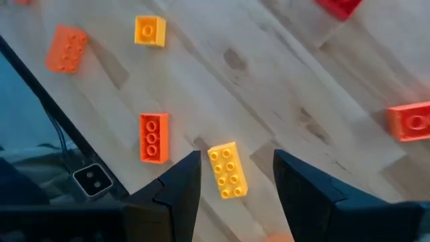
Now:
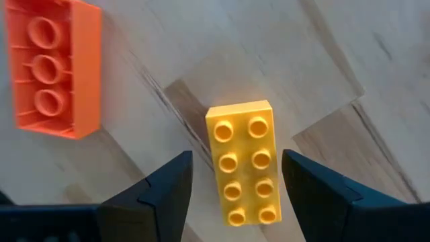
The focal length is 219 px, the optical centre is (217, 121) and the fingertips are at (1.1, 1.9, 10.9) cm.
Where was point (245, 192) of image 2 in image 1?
[227, 181]
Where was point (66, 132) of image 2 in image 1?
[157, 161]
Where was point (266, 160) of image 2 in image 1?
[231, 166]
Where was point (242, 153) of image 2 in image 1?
[222, 164]
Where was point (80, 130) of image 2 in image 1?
[162, 160]
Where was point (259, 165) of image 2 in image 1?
[229, 168]
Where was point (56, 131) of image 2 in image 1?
[153, 160]
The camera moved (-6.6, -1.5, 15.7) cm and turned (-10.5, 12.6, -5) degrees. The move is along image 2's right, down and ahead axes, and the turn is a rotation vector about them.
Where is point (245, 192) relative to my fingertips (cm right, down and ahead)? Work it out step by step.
In image 1: (227, 181)
Lens distortion: small
With the camera's turn undone = (227, 181) rotated by (10.5, -12.6, 5) degrees = (175, 139)
Disparity in x = 175 - 245 = -70 px
Pixels from centre = 175 - 217 = -42 px
Depth = (focal length * move right - pixels from centre * move ahead) / disparity = (219 * (-6.6) - (-42) * 15.7) / (-70) = (-1445.4 - (-659.4)) / (-70) = -786 / (-70) = 11.2 cm
Right of the camera = (x - centre x) * depth / focal length = (245 - 217) * 11.2 / 219 = 1.4 cm
Down from the camera = (y - centre y) * depth / focal length = (192 - 121) * 11.2 / 219 = 3.6 cm
Offset = (right, down, depth) - fingertips = (1.4, 3.6, 11.2) - (1.1, 1.9, 10.9) = (0.3, 1.7, 0.3) cm
Is that point where the fingertips would close? no
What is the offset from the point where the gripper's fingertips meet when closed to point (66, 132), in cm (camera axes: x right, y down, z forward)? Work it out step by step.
In image 1: (157, 161)
Lens distortion: small
With the camera's turn undone = (157, 161) rotated by (10.5, -12.6, 5) degrees = (100, 114)
Disparity in x = 100 - 66 = 34 px
Pixels from centre = 100 - 217 = -117 px
Depth = (focal length * move right - pixels from centre * move ahead) / disparity = (219 * (-6.6) - (-117) * 15.7) / 34 = (-1445.4 - (-1836.9)) / 34 = 391.5 / 34 = 11.5 cm
Right of the camera = (x - centre x) * depth / focal length = (66 - 217) * 11.5 / 219 = -7.9 cm
Down from the camera = (y - centre y) * depth / focal length = (132 - 121) * 11.5 / 219 = 0.6 cm
Offset = (right, down, depth) - fingertips = (-7.9, 0.6, 11.5) - (1.1, 1.9, 10.9) = (-9.0, -1.3, 0.6) cm
Is that point where the fingertips would close? no
